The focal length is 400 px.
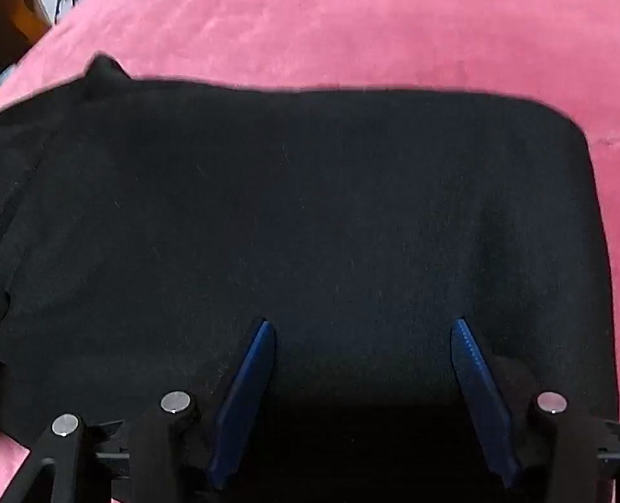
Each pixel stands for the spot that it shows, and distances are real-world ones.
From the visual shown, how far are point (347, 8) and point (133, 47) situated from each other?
18.6 centimetres

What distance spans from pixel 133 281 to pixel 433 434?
0.117m

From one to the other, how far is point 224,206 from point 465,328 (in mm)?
95

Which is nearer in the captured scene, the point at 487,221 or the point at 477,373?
the point at 477,373

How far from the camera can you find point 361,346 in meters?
0.116

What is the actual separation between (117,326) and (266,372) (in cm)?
6.7

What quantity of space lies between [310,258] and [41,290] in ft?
0.405

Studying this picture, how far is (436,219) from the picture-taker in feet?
0.420

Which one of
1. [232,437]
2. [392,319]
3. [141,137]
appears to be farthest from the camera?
[141,137]

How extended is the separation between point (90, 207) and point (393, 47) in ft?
0.657

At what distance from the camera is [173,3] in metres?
0.322

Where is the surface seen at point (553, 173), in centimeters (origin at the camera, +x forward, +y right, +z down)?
(12.8, 9.2, -2.9)

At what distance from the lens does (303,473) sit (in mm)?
105

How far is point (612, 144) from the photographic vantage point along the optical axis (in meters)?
0.157

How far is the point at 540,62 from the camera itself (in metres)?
0.199

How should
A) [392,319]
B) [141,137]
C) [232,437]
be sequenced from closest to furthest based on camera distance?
[232,437] < [392,319] < [141,137]

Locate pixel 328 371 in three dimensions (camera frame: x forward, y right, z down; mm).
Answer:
(114, 5, 36)

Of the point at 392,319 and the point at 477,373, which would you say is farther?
the point at 392,319

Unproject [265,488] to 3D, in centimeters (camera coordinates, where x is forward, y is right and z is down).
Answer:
(10.5, -1.6, 7.2)

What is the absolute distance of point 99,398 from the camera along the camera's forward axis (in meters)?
0.124

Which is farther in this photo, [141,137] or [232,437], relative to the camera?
[141,137]

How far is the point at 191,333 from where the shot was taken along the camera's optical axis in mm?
130

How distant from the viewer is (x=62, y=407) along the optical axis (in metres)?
0.125
